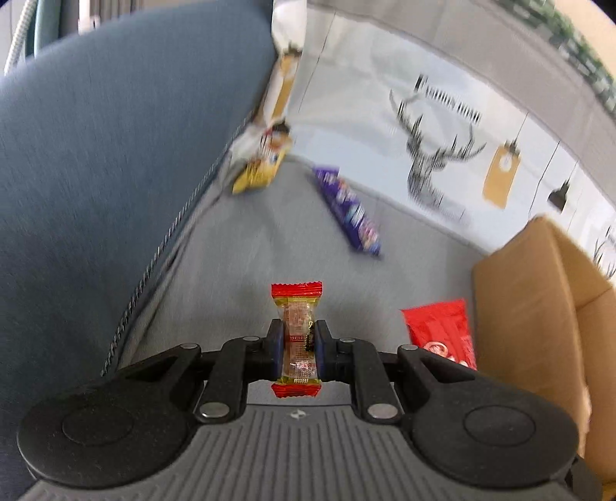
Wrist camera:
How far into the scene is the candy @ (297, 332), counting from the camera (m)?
~0.143 metres

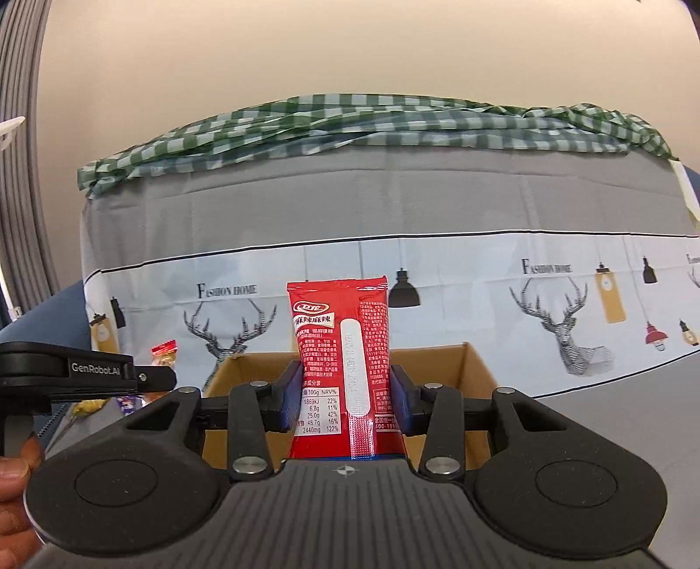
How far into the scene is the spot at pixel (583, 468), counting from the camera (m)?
~0.046 metres

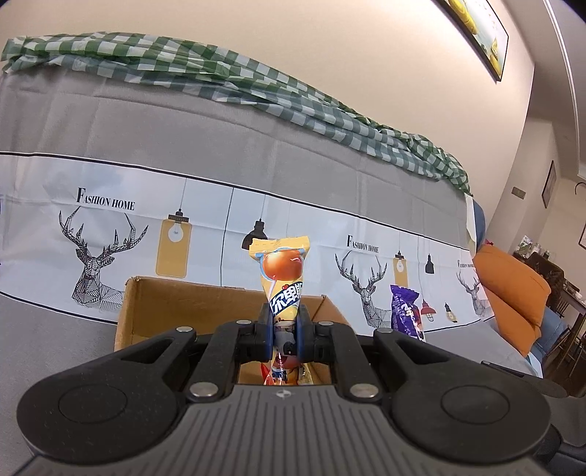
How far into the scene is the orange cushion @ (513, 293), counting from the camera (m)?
~0.848 metres

